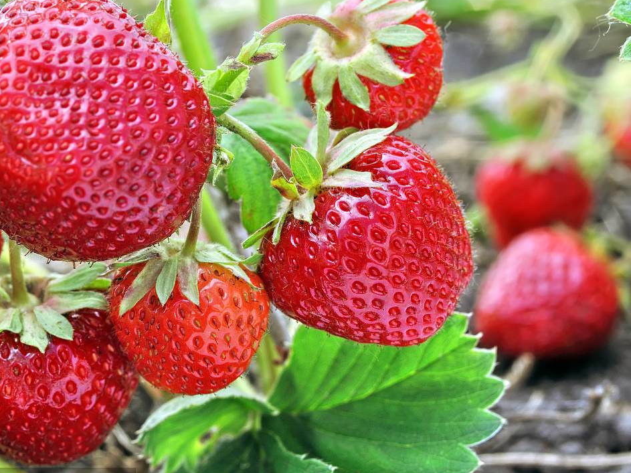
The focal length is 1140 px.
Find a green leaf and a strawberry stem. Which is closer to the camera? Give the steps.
Green leaf: at (194, 425), depth ≈ 22.0 cm
Strawberry stem: at (307, 21), depth ≈ 17.7 cm
Depths: 17.7 < 22.0
Answer: strawberry stem
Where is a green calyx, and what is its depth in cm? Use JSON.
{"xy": [27, 314], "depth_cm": 18.7}
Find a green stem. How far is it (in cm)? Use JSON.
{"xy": [255, 142], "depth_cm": 17.4}
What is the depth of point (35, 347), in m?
0.19
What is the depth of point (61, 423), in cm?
19.1
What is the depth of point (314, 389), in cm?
21.7
